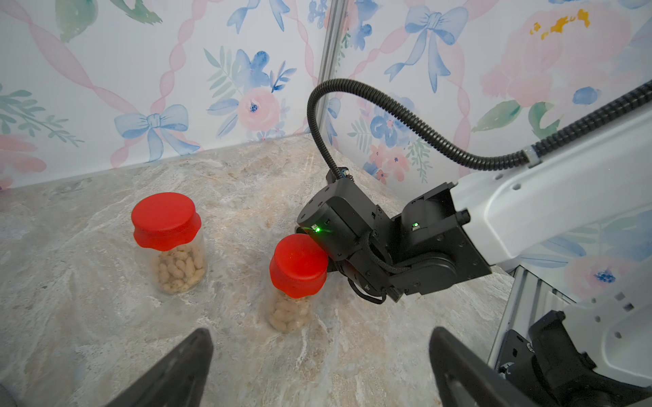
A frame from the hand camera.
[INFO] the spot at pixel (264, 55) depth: 0.598 meters
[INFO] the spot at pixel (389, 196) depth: 0.631 meters
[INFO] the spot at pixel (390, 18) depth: 0.574 meters
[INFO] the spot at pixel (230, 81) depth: 0.579 meters
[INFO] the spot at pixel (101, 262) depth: 0.340 meters
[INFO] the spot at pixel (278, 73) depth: 0.658 meters
